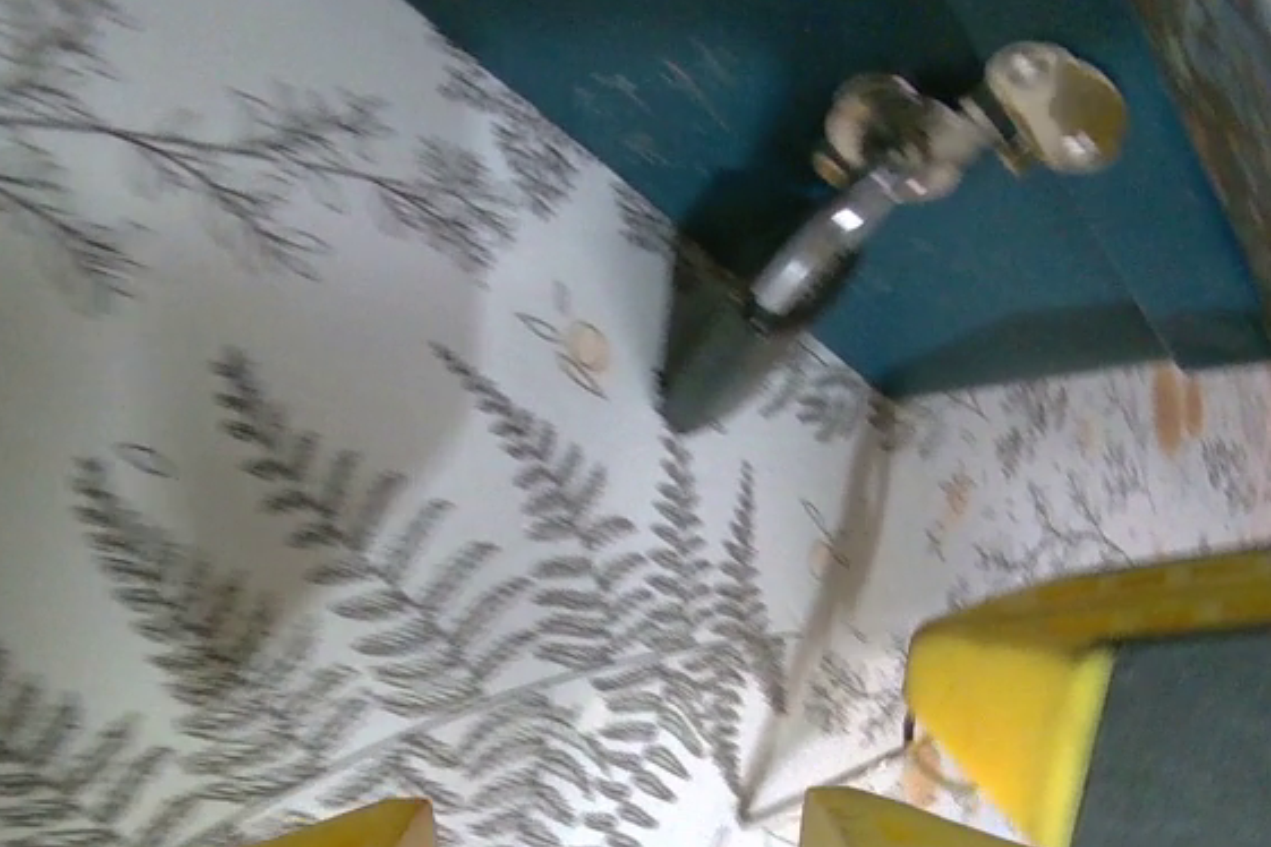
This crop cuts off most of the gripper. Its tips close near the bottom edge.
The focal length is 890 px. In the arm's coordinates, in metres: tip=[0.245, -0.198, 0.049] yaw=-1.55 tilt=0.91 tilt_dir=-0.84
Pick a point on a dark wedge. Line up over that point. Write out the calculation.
Dark wedge: at (714, 363)
Spot straight below the gripper: (438, 789)
Error right in the image: about 0.035 m
Error up in the image: about 0.060 m
Image right, in the arm's axes = (cos(yaw), sin(yaw)) = (cos(-1.55), sin(-1.55)) = (0.021, -1.000)
Image up, in the arm's axes = (-sin(yaw), cos(yaw)) = (1.000, 0.021)
Move = error right * image right + error up * image up = 0.035 * (0.021, -1.000) + 0.060 * (1.000, 0.021) = (0.061, -0.034) m
Goal = tip + move = (0.245, -0.198) + (0.061, -0.034) = (0.306, -0.232) m
Length of the move = sqrt(0.061^2 + (-0.034)^2) = 0.070 m
Lined up before the move (within 0.02 m)? 0.070 >= 0.02, so no
